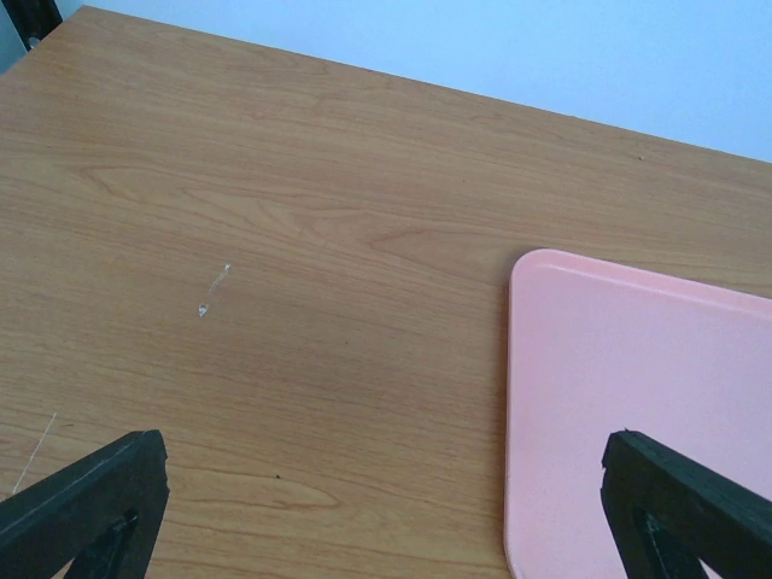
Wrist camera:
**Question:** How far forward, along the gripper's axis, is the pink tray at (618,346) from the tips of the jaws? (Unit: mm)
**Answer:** About 189 mm, forward only.

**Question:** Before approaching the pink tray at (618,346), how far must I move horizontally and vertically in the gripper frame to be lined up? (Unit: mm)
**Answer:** Go 151 mm right and 88 mm down.

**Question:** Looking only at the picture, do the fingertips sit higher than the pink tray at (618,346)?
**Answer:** No.

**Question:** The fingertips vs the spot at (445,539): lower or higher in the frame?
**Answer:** The fingertips are higher in the frame.

